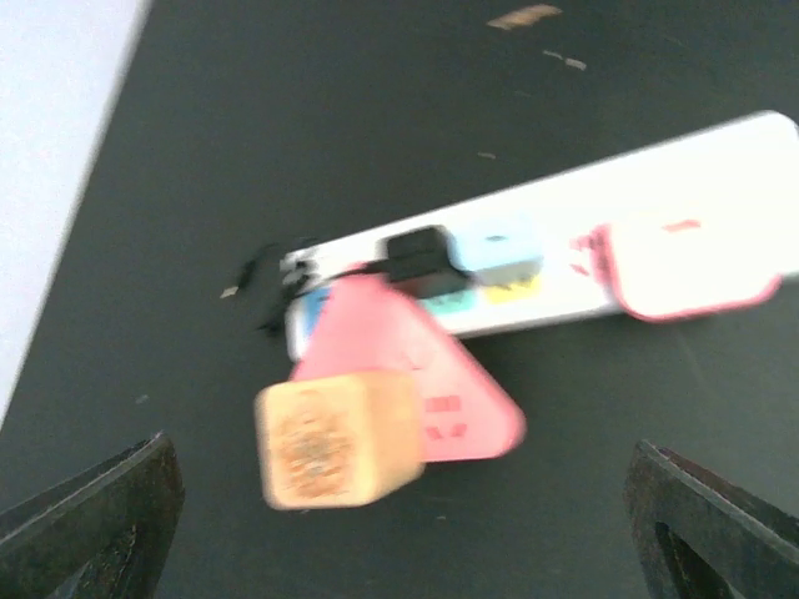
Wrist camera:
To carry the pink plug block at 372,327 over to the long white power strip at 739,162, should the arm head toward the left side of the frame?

No

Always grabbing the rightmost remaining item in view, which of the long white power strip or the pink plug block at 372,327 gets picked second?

The pink plug block

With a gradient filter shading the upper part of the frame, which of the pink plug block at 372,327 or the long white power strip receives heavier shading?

The long white power strip

